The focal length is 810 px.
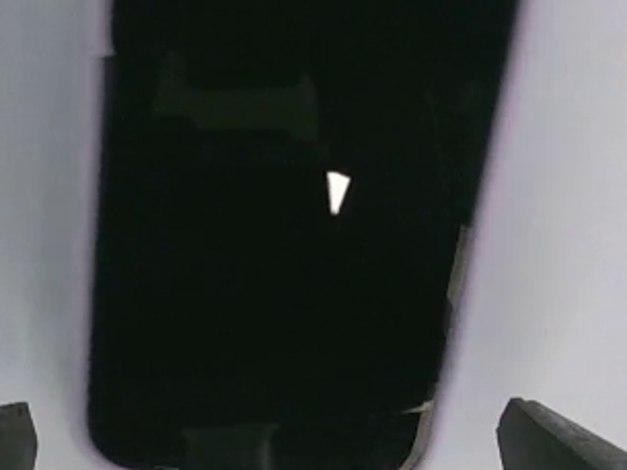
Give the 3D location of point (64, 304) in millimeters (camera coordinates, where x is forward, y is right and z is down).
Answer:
(155, -49, 14)

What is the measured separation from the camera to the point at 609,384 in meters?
0.175

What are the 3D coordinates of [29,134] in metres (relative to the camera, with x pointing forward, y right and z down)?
(0.146, -0.051, -0.018)

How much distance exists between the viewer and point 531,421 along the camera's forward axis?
13.3 centimetres

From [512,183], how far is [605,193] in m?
0.019

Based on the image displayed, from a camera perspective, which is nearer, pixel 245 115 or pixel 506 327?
pixel 245 115

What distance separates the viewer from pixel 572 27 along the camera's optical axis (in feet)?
0.511

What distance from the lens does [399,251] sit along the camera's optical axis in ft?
0.514

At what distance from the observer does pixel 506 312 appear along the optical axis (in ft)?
0.550

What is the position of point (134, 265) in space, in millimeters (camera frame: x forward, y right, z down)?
(150, -34, 6)

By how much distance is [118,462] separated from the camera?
161 mm

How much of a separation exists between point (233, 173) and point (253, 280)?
0.020 meters

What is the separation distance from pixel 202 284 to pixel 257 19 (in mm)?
48

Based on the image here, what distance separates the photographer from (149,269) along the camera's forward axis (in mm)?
150

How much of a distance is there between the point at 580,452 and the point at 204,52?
0.090 meters

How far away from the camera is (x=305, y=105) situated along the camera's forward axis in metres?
0.147

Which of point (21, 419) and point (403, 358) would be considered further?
point (403, 358)

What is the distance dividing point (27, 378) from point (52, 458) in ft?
0.062

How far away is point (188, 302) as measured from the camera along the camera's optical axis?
5.98 inches

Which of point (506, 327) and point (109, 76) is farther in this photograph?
point (506, 327)

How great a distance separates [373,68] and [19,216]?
0.070 m
